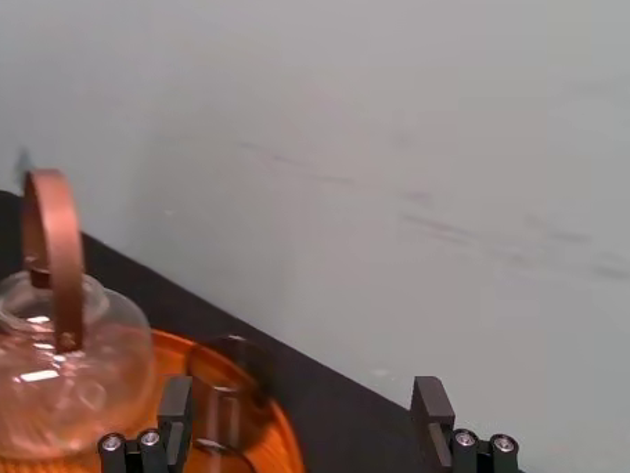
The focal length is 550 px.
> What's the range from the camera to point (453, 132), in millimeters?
406 mm
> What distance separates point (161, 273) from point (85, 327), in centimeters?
31.4 cm
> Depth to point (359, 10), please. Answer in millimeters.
431 mm
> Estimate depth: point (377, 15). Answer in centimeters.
42.3 cm
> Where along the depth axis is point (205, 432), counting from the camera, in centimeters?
37.8 cm
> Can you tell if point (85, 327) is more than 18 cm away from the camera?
yes
